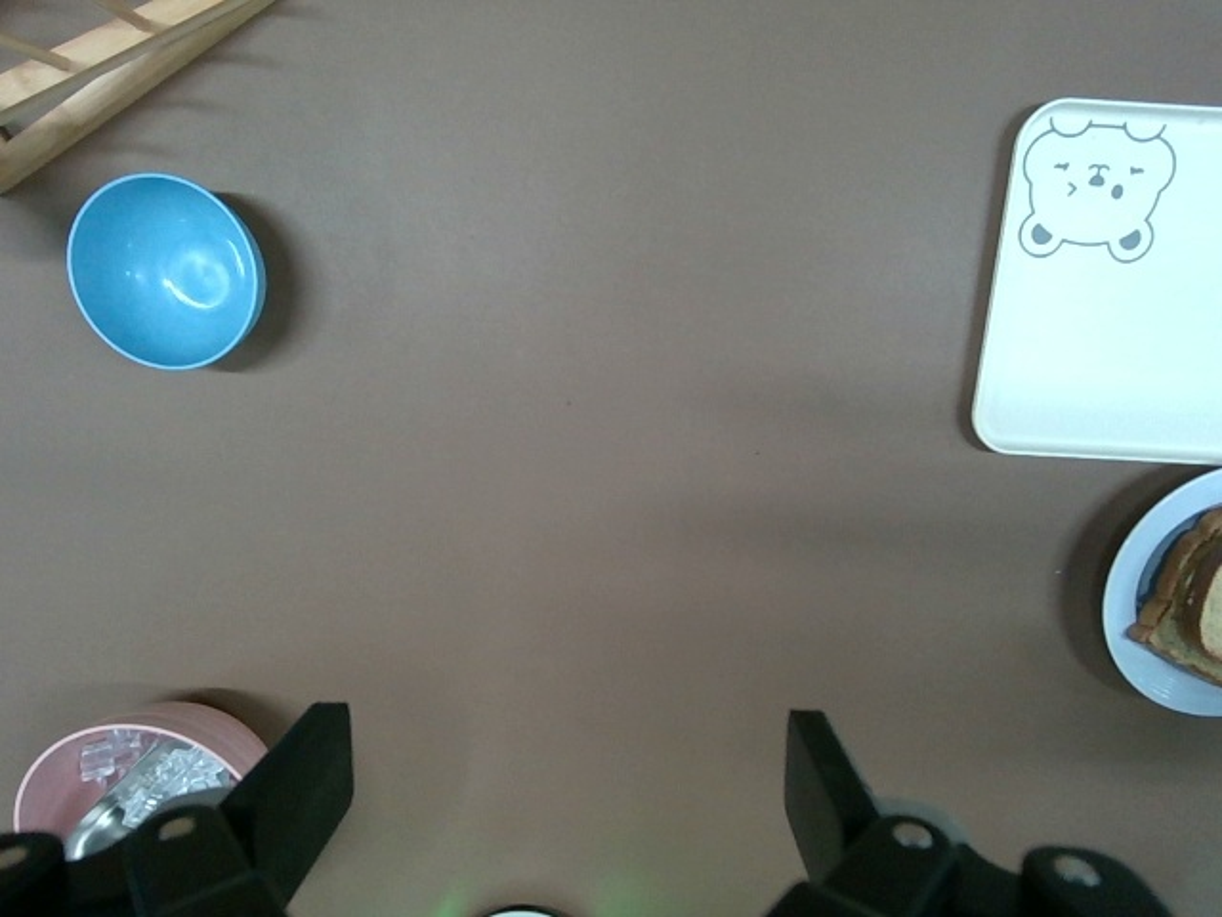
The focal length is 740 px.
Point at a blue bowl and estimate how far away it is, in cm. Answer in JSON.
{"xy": [167, 274], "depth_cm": 55.8}
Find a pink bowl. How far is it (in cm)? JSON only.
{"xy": [117, 765], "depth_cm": 61.3}
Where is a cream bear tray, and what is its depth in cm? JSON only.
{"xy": [1106, 289], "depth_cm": 57.7}
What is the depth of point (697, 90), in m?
0.544
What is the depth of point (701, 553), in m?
0.619
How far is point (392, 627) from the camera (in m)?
0.631
